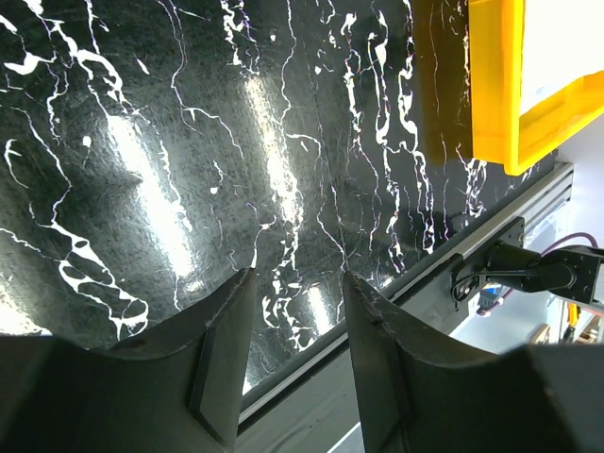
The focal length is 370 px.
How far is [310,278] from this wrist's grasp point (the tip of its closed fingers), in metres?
0.219

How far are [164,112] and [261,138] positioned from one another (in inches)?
3.07

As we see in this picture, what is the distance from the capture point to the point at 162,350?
6.6 centimetres

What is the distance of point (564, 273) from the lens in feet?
1.519

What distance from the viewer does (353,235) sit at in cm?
38.8

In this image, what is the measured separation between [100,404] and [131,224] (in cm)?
22.8

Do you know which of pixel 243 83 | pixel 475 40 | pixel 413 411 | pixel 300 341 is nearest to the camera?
pixel 413 411

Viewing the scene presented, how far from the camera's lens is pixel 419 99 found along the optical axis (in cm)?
39.9

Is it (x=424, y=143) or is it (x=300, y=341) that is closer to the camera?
(x=300, y=341)

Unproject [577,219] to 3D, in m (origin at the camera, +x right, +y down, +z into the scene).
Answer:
(0.568, -0.022, 0.756)

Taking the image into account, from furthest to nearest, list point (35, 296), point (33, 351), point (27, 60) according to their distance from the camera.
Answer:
point (35, 296) → point (27, 60) → point (33, 351)

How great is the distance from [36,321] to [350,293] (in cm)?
21.3

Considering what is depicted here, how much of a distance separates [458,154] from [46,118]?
17.08 inches

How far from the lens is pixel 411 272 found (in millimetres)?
469

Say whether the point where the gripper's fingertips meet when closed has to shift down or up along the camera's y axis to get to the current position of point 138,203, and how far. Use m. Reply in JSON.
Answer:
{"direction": "up", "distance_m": 0.038}

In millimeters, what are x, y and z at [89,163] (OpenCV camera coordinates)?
(-134, -42, 229)

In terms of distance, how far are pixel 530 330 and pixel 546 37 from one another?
0.607 meters

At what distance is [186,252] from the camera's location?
0.923ft

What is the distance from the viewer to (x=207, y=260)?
0.294m

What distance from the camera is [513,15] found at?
365 millimetres

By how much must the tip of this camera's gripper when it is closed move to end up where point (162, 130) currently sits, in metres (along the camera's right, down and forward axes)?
(-0.094, -0.087, 0.101)

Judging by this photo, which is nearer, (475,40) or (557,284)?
(475,40)

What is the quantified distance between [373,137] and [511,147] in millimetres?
180

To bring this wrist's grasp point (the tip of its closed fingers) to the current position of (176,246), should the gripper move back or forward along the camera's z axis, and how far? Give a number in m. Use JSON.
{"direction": "forward", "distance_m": 0.127}

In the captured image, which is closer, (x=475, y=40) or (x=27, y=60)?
(x=27, y=60)

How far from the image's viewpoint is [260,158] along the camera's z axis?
300mm

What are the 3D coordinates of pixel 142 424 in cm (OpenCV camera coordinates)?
(-2.5, 3.1, 5.7)
